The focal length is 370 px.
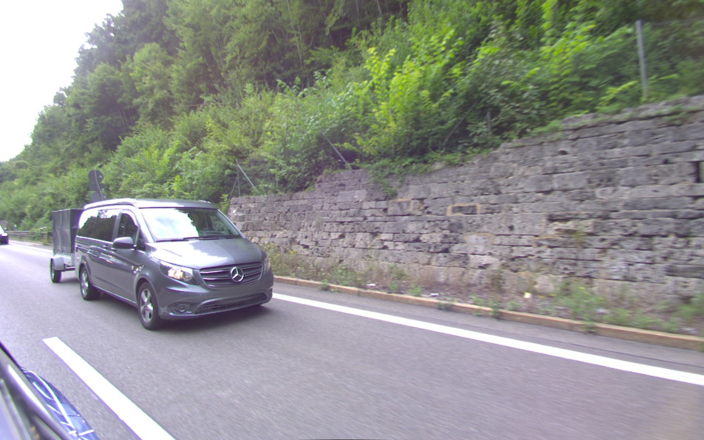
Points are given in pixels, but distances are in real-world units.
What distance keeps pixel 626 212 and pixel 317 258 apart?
6433 millimetres

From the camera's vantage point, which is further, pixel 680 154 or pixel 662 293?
pixel 680 154

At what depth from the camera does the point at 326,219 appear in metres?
9.64

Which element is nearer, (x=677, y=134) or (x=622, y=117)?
(x=677, y=134)

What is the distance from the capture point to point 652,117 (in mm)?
5632

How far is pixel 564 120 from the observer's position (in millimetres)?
6558

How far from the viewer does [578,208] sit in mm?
5950

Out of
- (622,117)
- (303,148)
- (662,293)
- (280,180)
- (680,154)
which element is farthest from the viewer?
(280,180)

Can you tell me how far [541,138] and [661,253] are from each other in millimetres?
2529

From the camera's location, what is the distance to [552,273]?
233 inches

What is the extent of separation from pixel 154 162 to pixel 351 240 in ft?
51.9

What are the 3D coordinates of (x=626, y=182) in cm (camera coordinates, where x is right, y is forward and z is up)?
(428, 560, 54)

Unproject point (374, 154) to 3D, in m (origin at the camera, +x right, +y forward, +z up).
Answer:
(0.76, 9.84, 1.67)

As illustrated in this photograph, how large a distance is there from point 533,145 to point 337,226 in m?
4.76

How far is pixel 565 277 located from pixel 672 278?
1.24 metres

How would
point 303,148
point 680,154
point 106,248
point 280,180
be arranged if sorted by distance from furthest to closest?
point 280,180, point 303,148, point 106,248, point 680,154

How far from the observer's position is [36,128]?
7458 centimetres

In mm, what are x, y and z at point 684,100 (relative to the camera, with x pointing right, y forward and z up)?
(4970, 5384, 1695)

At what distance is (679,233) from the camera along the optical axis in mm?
5094

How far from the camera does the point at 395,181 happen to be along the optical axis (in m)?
8.47

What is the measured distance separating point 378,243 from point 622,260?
14.6 ft

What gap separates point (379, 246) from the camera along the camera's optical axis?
8261 mm

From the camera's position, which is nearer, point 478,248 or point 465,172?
point 478,248
